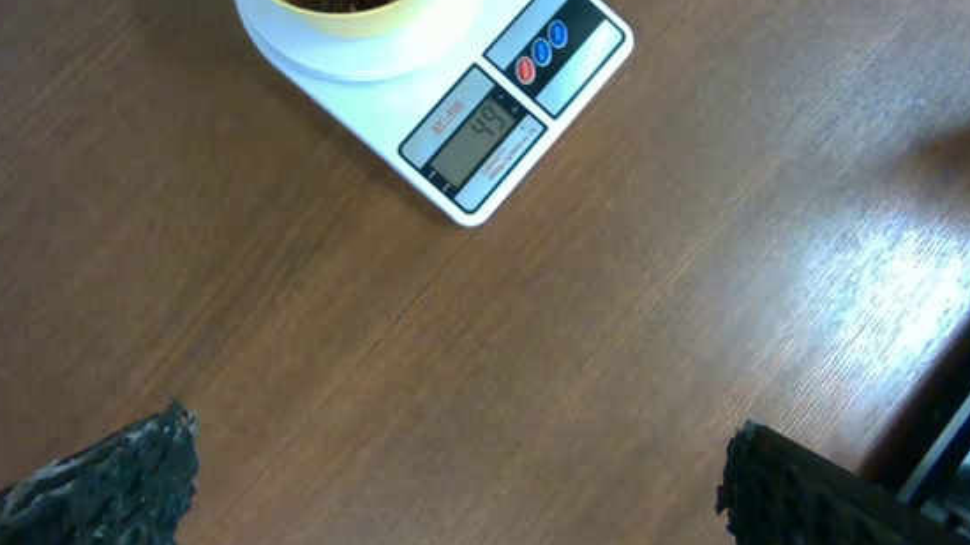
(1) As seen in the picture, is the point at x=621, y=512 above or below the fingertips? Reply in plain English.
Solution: The point at x=621, y=512 appears below the fingertips in the picture.
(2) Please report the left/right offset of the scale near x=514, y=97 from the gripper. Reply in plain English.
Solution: 25 mm right, more or less.
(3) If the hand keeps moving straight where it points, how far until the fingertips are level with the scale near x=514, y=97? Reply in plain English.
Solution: 256 mm ahead.
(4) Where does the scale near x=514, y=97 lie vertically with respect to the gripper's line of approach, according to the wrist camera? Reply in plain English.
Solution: Looks like 6 mm up.
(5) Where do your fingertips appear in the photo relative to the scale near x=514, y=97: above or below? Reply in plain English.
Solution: The fingertips appear below the scale near x=514, y=97 in the photo.
